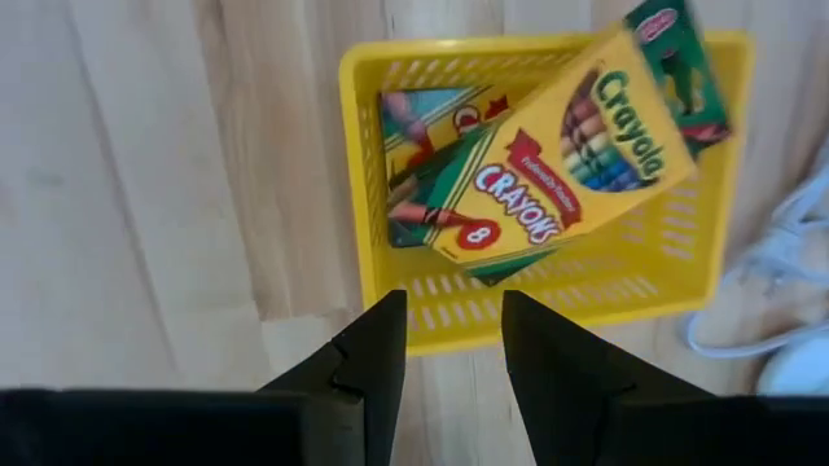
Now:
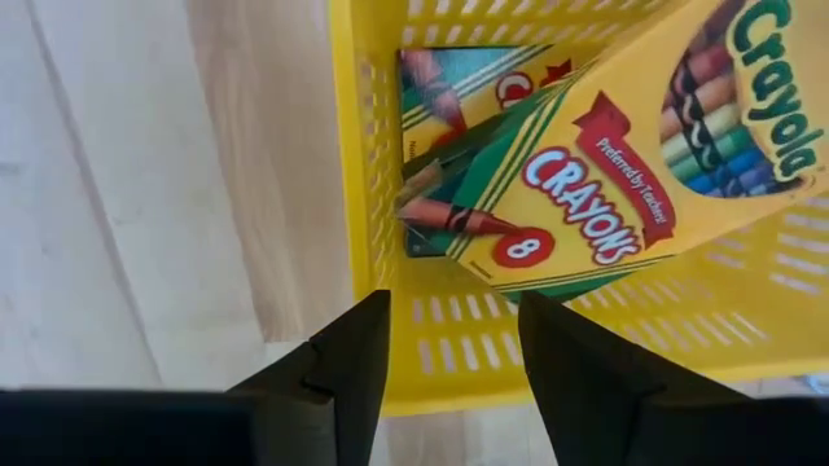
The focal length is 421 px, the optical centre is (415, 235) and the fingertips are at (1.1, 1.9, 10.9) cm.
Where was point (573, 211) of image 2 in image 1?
[510, 206]
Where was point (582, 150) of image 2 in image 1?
[512, 165]
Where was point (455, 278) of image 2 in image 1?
[429, 261]
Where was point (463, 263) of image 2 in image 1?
[436, 248]
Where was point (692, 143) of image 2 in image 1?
[583, 157]
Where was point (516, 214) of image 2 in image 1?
[471, 210]
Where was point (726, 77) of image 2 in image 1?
[596, 116]
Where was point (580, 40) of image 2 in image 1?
[512, 81]
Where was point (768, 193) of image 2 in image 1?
[639, 187]
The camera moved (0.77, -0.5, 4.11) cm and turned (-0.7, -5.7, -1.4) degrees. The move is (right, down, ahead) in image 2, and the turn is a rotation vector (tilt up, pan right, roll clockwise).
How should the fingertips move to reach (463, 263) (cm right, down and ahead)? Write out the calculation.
Match in image 1: (436, 248)
Lens distortion: small
Corrected for the turn = (436, 248) rotated by (0.7, 5.7, 1.4) degrees = (478, 244)
Shift in y = 244 - 263 = -19 px
Pixels from centre = 244 - 235 = 9 px
Depth = (focal length * move down - pixels from centre * move ahead) / shift = (421 * (-0.5) - 9 * 4.11) / (-19) = (-210.5 - 36.99) / (-19) = -247.49 / (-19) = 13.0 cm
Right of the camera = (x - centre x) * depth / focal length = (463 - 415) * 13.0 / 421 = 1.5 cm
Down from the camera = (y - centre y) * depth / focal length = (263 - 235) * 13.0 / 421 = 0.9 cm
Offset = (right, down, depth) - fingertips = (1.5, 0.9, 13.0) - (1.1, 1.9, 10.9) = (0.4, -1.0, 2.1) cm
Between the fingers? no
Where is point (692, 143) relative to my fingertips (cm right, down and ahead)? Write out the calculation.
Match in image 1: (583, 157)
Lens distortion: small
Corrected for the turn = (583, 157) rotated by (0.7, 5.7, 1.4) degrees = (636, 153)
Shift in x = 636 - 692 = -56 px
Pixels from centre = 636 - 415 = 221 px
Depth = (focal length * move right - pixels from centre * move ahead) / shift = (421 * 0.77 - 221 * 4.11) / (-56) = (324.17 - 908.31) / (-56) = -584.14 / (-56) = 10.4 cm
Right of the camera = (x - centre x) * depth / focal length = (692 - 415) * 10.4 / 421 = 6.8 cm
Down from the camera = (y - centre y) * depth / focal length = (143 - 235) * 10.4 / 421 = -2.3 cm
Offset = (right, down, depth) - fingertips = (6.8, -2.3, 10.4) - (1.1, 1.9, 10.9) = (5.7, -4.2, -0.5) cm
Between the fingers? no
